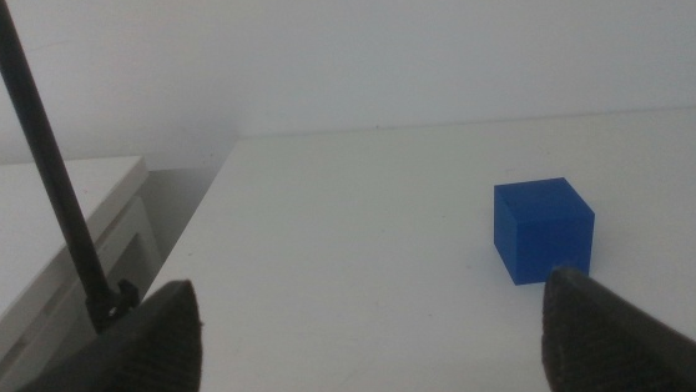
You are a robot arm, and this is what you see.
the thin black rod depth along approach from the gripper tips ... 30.8 centimeters
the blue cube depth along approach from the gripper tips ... 22.6 centimeters
